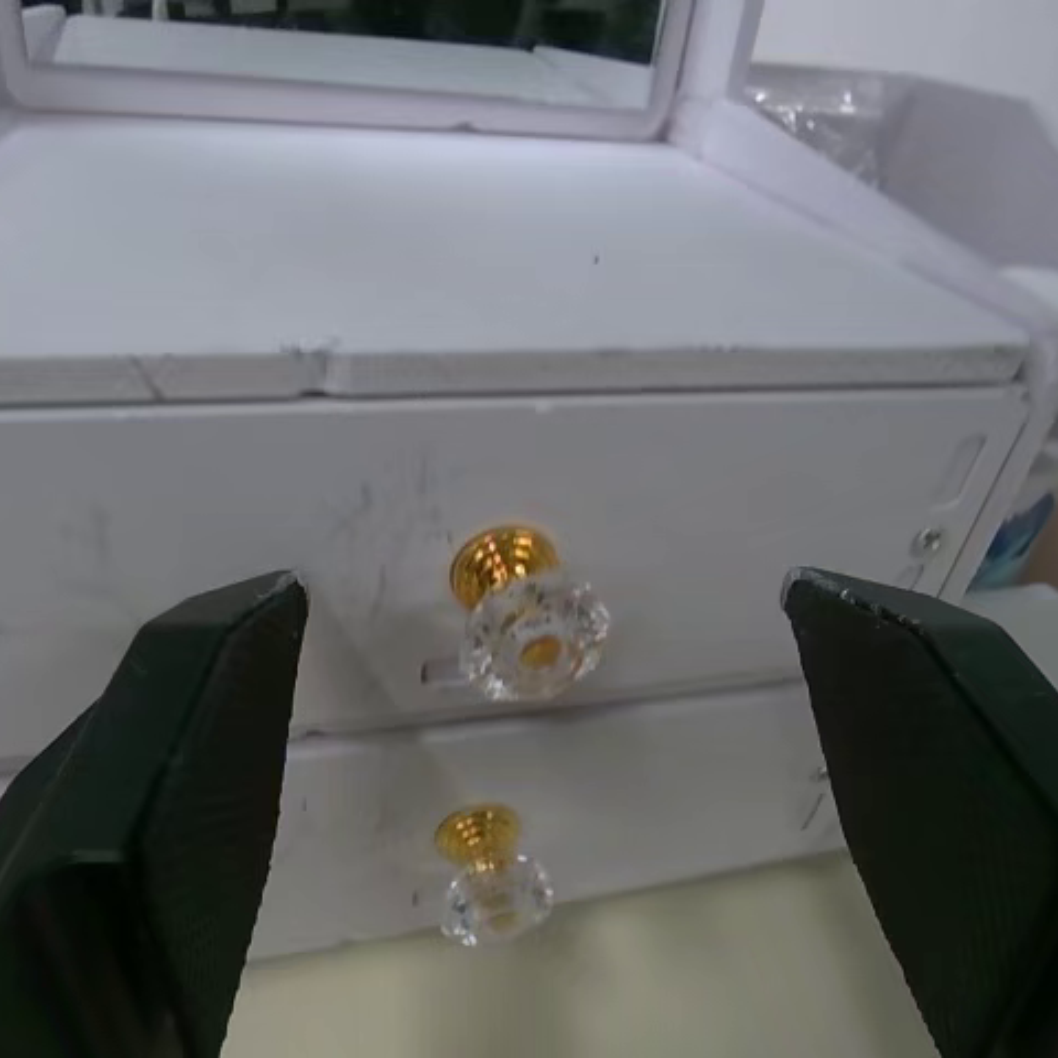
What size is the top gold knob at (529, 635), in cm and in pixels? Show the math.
Real size ≈ 2.3 cm
Edge pixels: (458, 553), (571, 683)
Size in the image = √((571 - 458)² + (683 - 553)²) = 172 px
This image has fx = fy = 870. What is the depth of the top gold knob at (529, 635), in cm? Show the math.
Depth = focal length × real size / size in the image = 870 × 2.3 / 172 = 11.6 cm
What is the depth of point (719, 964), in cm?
16.7
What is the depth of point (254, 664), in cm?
8.4
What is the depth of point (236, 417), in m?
0.092
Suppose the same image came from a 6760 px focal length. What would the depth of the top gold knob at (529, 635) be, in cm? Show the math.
Depth = focal length × real size / size in the image = 6760 × 2.3 / 172 = 90.4 cm
